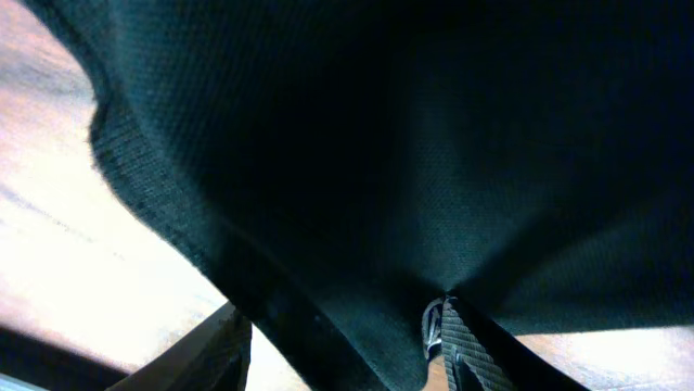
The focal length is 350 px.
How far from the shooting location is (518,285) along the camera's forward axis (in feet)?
0.305

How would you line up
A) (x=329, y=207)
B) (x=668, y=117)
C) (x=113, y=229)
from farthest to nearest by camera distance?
(x=113, y=229), (x=329, y=207), (x=668, y=117)

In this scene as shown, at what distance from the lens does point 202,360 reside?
0.211 feet

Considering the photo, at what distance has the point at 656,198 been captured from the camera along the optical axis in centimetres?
7.1

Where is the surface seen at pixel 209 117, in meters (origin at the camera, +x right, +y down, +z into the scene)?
(-0.026, -0.015, 0.067)

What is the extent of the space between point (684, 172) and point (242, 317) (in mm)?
99

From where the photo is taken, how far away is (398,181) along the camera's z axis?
7.8 cm

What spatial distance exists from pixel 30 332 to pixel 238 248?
18.5 cm

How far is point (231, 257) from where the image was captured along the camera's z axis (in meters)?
0.086

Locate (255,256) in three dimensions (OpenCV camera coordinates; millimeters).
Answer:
(-22, 16, 88)

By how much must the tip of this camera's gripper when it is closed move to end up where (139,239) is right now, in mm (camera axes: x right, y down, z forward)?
(-63, -21, 13)

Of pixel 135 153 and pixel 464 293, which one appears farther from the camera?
pixel 464 293

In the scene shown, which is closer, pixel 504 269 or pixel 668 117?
pixel 668 117

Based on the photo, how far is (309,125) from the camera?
6.9 centimetres

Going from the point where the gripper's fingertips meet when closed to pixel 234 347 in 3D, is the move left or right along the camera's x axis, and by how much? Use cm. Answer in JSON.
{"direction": "left", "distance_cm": 2.6}

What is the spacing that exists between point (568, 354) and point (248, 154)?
0.106 meters

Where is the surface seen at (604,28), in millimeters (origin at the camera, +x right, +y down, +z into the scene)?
(40, -25, 53)

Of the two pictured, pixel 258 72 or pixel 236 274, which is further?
pixel 236 274

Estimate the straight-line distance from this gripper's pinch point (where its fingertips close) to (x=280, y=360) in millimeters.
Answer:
66

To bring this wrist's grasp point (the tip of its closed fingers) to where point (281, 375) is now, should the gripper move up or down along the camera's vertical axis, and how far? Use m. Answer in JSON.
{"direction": "down", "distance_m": 0.045}

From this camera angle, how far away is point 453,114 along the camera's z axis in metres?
0.068

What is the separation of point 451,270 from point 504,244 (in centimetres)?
1.5

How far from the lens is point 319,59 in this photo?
0.198ft

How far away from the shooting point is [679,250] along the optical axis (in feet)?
0.249

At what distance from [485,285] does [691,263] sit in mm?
43

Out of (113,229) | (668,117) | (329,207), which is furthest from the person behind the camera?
(113,229)

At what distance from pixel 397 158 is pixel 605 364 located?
0.090 m
